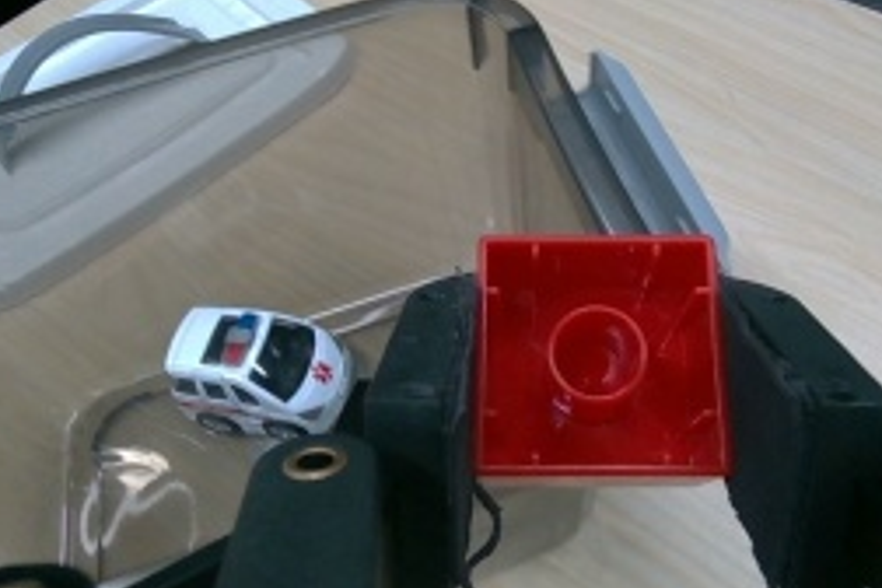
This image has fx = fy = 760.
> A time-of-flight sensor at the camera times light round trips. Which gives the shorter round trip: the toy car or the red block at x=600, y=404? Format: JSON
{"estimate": "the red block"}
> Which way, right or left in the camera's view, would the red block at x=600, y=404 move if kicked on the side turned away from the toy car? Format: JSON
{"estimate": "left"}
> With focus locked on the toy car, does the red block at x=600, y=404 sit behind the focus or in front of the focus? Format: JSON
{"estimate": "in front of the focus"}
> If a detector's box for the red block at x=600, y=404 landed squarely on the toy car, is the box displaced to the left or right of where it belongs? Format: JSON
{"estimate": "left"}
